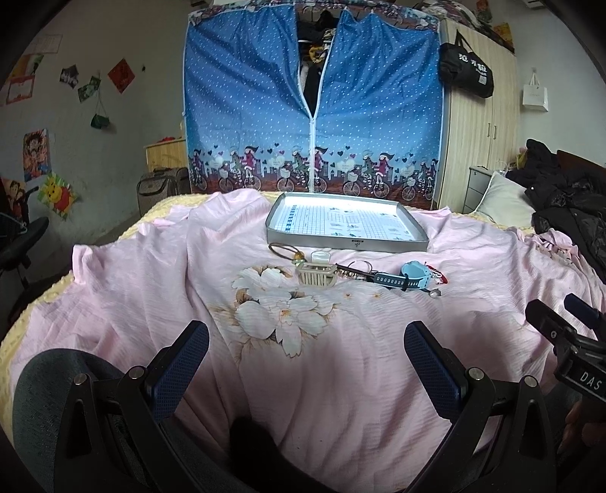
Prompt: Compared with the point at x=188, y=131, is the point at x=470, y=283 closer to the camera? Reply YES or NO.
Response: YES

Prompt: distance camera the point at x=194, y=284
(in cm) A rough figure will do. Say it as you would aloud.
Response: twenty-eight centimetres

Prompt: What distance is there between the point at x=460, y=246 and the point at x=188, y=131? (in cm) A rough figure will do. Say it as you would aloud.
Response: one hundred forty-five centimetres

Prompt: Quick one: depth of the point at x=187, y=156? (in cm) A rough figure will do. Say it as you would aloud.
Response: one hundred twenty-two centimetres

Prompt: Give the depth of the point at x=460, y=246 relative to the camera. (in cm) A rough figure will do. Say it as you would aloud.
Response: forty-eight centimetres

